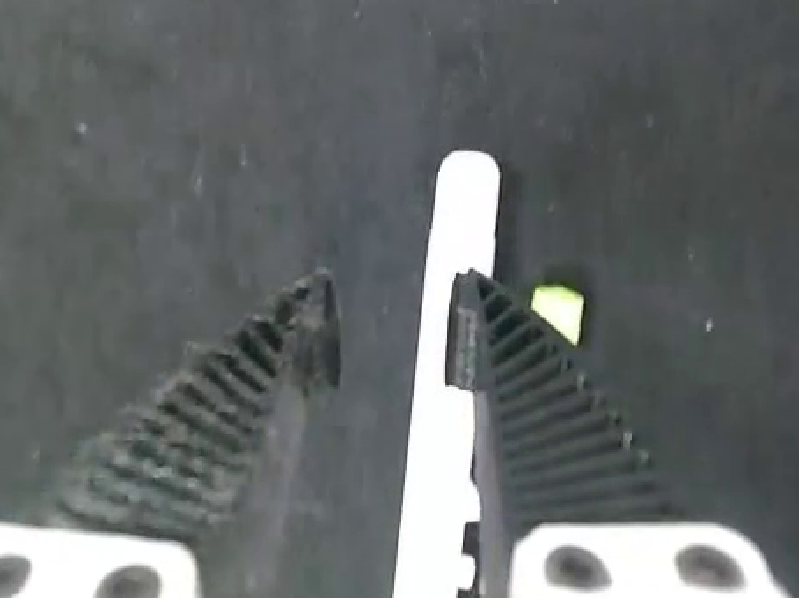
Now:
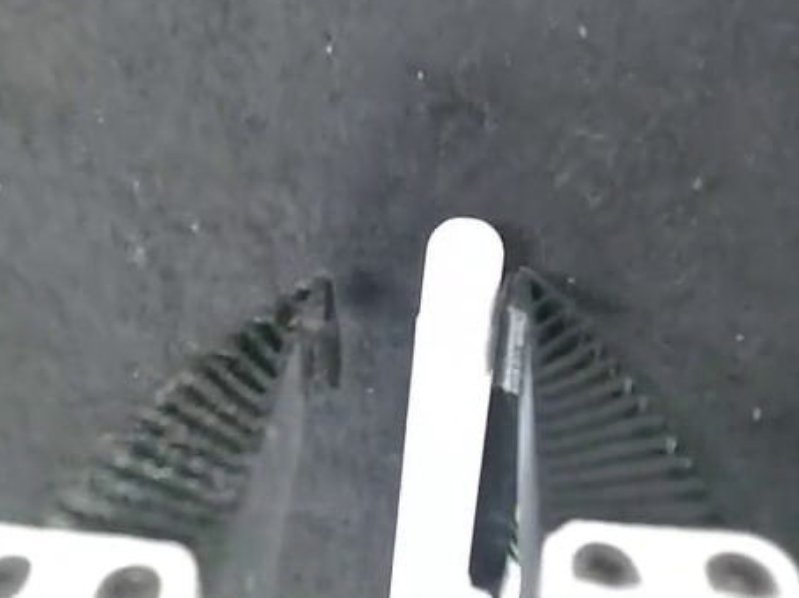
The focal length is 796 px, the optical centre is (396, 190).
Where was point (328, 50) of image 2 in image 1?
[356, 14]
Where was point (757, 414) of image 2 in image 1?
[714, 327]
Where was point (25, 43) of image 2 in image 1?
[114, 9]
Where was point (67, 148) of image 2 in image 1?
[141, 96]
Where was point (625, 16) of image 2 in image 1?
out of view
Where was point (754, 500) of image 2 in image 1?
[716, 408]
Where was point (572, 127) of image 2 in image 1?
[552, 77]
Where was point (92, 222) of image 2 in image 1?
[157, 159]
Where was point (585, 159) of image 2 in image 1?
[562, 104]
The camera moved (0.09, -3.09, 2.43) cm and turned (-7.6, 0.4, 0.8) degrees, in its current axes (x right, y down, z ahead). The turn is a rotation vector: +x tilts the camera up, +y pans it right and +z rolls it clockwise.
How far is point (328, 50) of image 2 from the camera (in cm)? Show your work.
Same point in image 1: (356, 14)
Lens distortion: small
With the camera's turn undone = (356, 14) rotated by (7.6, -0.4, -0.8) degrees = (345, -100)
Disparity in y = -100 − 50 = -150 px
Pixels from centre = -100 − 190 = -290 px
Depth = (focal length × move down − pixels from centre × move ahead) / disparity = (796 × (-3.09) − (-290) × 2.43) / (-150) = (-2459.64 − (-704.7)) / (-150) = -1754.94 / (-150) = 11.7 cm
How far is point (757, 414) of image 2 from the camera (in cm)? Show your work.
Same point in image 1: (714, 327)
Lens distortion: small
With the camera's turn undone = (714, 327) rotated by (7.6, -0.4, -0.8) degrees = (704, 216)
Disparity in y = 216 − 414 = -198 px
Pixels from centre = 216 − 190 = 26 px
Depth = (focal length × move down − pixels from centre × move ahead) / disparity = (796 × (-3.09) − 26 × 2.43) / (-198) = (-2459.64 − 63.18) / (-198) = -2522.82 / (-198) = 12.7 cm
